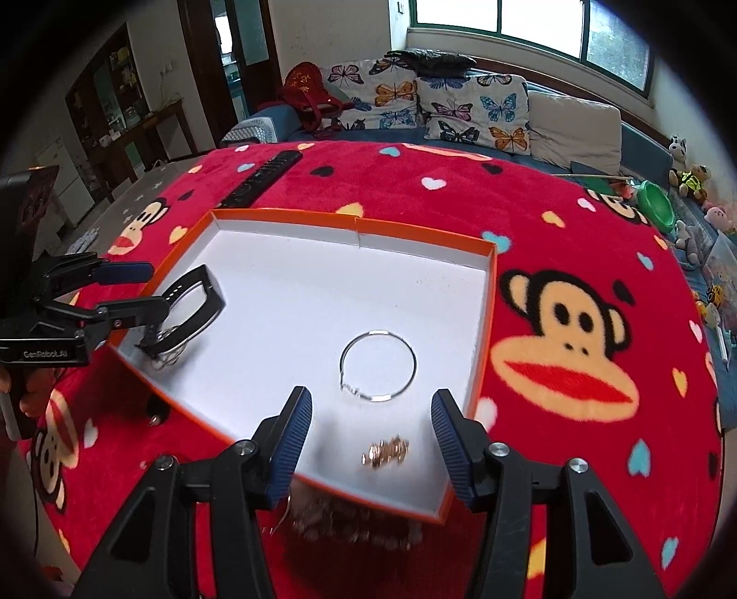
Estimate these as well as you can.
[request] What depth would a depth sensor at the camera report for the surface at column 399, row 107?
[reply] Looking through the camera, the surface at column 399, row 107 is about 47.2 inches away.
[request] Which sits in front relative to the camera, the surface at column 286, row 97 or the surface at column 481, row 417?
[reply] Looking at the surface at column 286, row 97 and the surface at column 481, row 417, the camera sits closer to the surface at column 481, row 417.
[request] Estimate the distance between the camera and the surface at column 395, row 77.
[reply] The surface at column 395, row 77 has a depth from the camera of 42.9 inches.
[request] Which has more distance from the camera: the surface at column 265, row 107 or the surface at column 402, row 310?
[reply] Checking the surface at column 402, row 310 against the surface at column 265, row 107, the farther from the camera turns out to be the surface at column 265, row 107.
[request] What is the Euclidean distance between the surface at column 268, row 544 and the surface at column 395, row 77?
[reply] A straight line from the surface at column 268, row 544 to the surface at column 395, row 77 would be 67.7 inches long.
